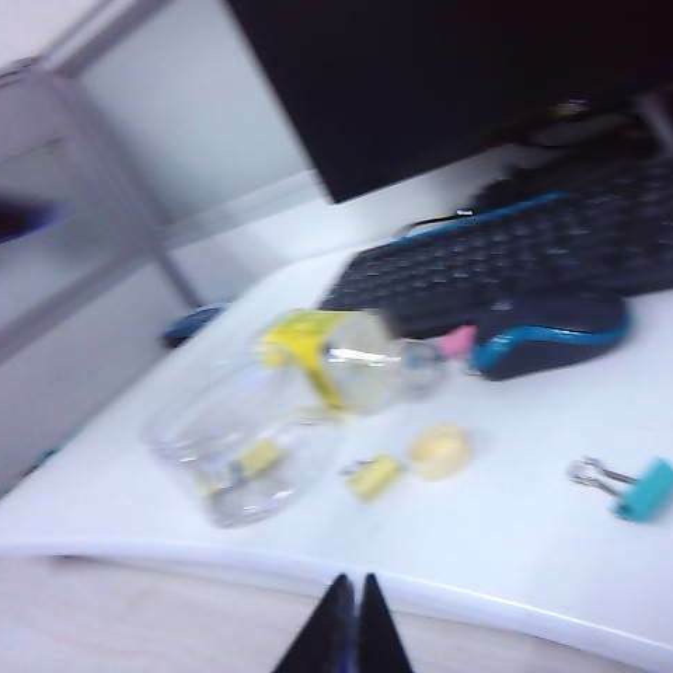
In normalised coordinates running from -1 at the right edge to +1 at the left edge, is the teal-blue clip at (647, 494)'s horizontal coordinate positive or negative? negative
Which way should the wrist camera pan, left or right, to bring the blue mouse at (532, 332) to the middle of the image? right
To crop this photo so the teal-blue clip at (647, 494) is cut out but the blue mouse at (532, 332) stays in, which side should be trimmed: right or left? right
